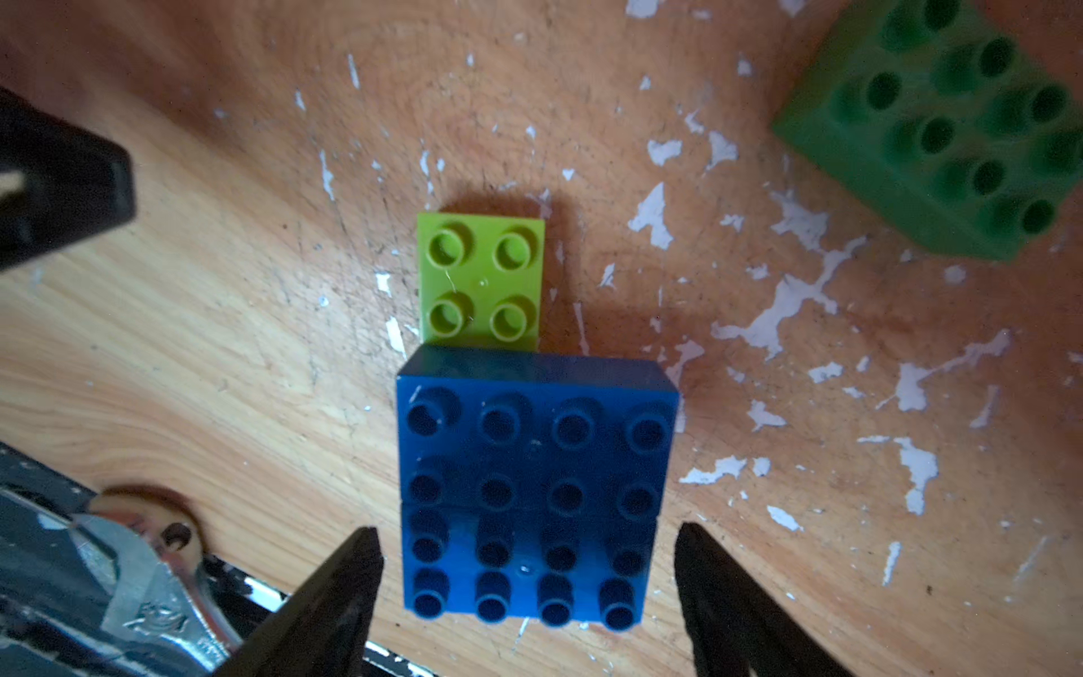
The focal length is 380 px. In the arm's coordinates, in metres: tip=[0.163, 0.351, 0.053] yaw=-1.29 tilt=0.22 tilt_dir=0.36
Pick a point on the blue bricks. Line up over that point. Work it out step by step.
Blue bricks: pixel (536, 487)
Spot straight below the gripper: (534, 533)
Error right in the picture ~ 0.001 m
Error up in the picture ~ 0.013 m
Picture right, in the arm's axes = (cos(yaw), sin(yaw)) = (cos(-1.29), sin(-1.29)) = (0.277, -0.961)
Picture up, in the arm's axes = (-sin(yaw), cos(yaw)) = (0.961, 0.277)
Move = error right * picture right + error up * picture up = 0.001 * (0.277, -0.961) + 0.013 * (0.961, 0.277) = (0.013, 0.003) m
New position = tip + move = (0.163, 0.351) + (0.013, 0.003) = (0.176, 0.354) m
Distance to move = sqrt(0.013**2 + 0.003**2) = 0.013 m
Lined up before moving (within 0.02 m)? 0.013 < 0.02, so yes
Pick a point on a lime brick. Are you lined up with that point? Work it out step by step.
Lime brick: pixel (481, 275)
Spot straight below the gripper: (534, 533)
Error right in the picture ~ -0.015 m
Error up in the picture ~ 0.061 m
Picture right, in the arm's axes = (cos(yaw), sin(yaw)) = (cos(-1.29), sin(-1.29)) = (0.277, -0.961)
Picture up, in the arm's axes = (-sin(yaw), cos(yaw)) = (0.961, 0.277)
Move = error right * picture right + error up * picture up = -0.015 * (0.277, -0.961) + 0.061 * (0.961, 0.277) = (0.054, 0.031) m
New position = tip + move = (0.163, 0.351) + (0.054, 0.031) = (0.217, 0.382) m
Distance to move = sqrt(0.054**2 + 0.031**2) = 0.062 m
Lined up (within 0.02 m)? 0.062 >= 0.02, so no
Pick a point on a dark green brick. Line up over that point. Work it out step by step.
Dark green brick: pixel (949, 123)
Spot straight below the gripper: (534, 533)
Error right in the picture ~ 0.093 m
Error up in the picture ~ 0.094 m
Picture right, in the arm's axes = (cos(yaw), sin(yaw)) = (cos(-1.29), sin(-1.29)) = (0.277, -0.961)
Picture up, in the arm's axes = (-sin(yaw), cos(yaw)) = (0.961, 0.277)
Move = error right * picture right + error up * picture up = 0.093 * (0.277, -0.961) + 0.094 * (0.961, 0.277) = (0.116, -0.063) m
New position = tip + move = (0.163, 0.351) + (0.116, -0.063) = (0.279, 0.288) m
Distance to move = sqrt(0.116**2 + (-0.063)**2) = 0.132 m
Lined up before moving (within 0.02 m)? 0.132 >= 0.02, so no
